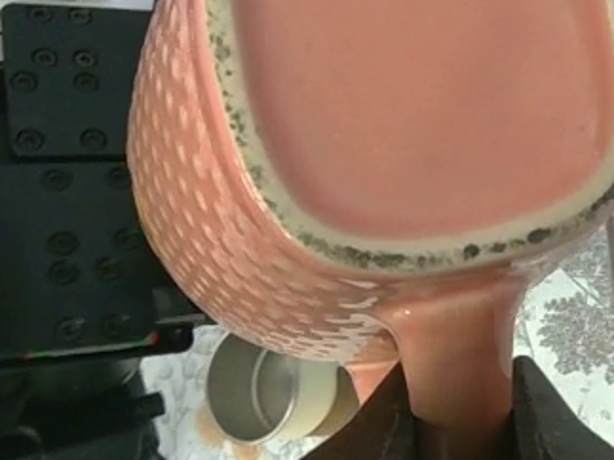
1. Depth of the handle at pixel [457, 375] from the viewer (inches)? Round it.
4
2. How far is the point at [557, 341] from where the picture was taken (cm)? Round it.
48
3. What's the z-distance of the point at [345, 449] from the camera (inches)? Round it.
4
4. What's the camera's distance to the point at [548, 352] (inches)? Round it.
19
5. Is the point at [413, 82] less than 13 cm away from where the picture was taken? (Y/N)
Y
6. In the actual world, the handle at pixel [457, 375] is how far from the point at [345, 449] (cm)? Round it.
2
